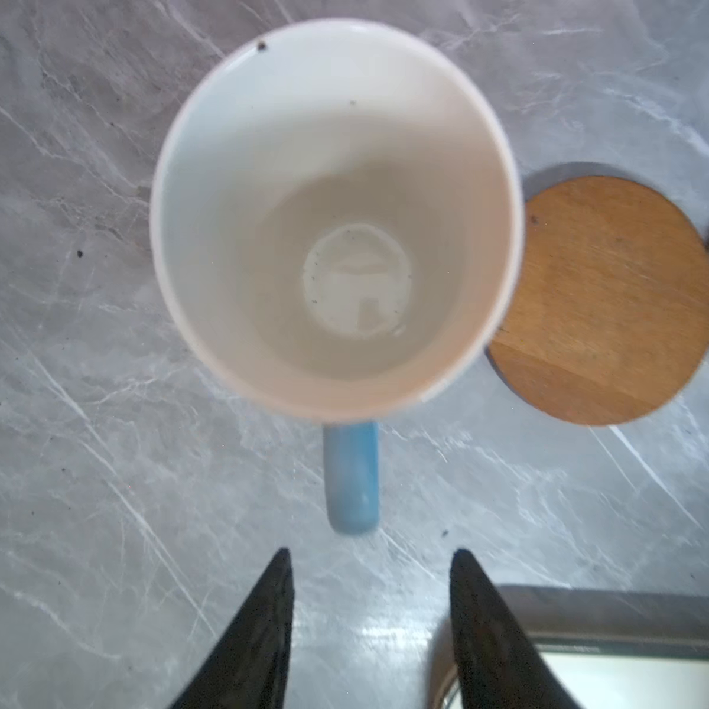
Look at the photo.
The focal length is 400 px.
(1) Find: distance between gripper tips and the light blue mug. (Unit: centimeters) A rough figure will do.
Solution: 13
